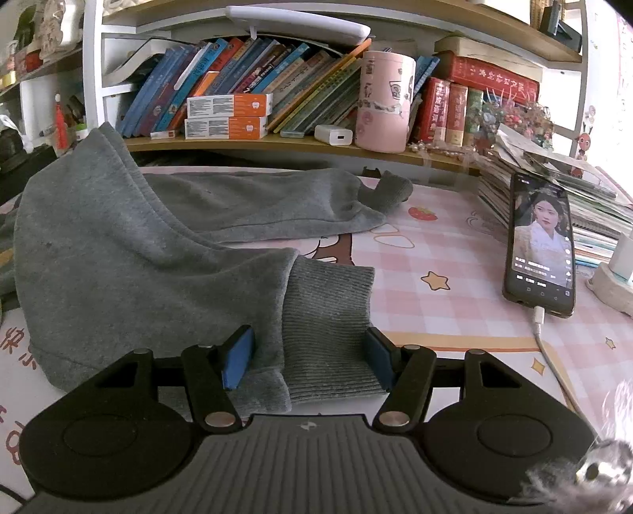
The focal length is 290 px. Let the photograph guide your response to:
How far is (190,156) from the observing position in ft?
1.786

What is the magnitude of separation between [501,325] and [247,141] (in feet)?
1.451

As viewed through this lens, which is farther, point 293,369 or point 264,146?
point 264,146

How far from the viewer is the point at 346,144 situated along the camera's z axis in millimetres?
450

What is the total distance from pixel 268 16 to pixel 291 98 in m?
0.177

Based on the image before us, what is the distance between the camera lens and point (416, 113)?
1.484ft

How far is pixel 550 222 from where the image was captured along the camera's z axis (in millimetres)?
216

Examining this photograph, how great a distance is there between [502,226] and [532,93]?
13.57 inches

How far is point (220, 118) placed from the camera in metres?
0.447

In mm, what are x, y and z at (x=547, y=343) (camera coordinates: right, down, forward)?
(186, 62, 165)

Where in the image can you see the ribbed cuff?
(328, 316)

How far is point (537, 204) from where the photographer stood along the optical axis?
230 mm

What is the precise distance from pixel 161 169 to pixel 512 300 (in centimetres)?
52.1

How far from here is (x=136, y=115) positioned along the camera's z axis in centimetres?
50.2

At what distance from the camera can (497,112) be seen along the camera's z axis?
391 mm

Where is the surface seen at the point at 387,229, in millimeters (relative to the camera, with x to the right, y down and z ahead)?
(85, -35, 299)

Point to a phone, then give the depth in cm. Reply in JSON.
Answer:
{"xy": [540, 245], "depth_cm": 20.8}

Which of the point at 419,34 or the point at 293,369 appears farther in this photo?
the point at 419,34

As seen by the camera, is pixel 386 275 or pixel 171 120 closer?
pixel 386 275
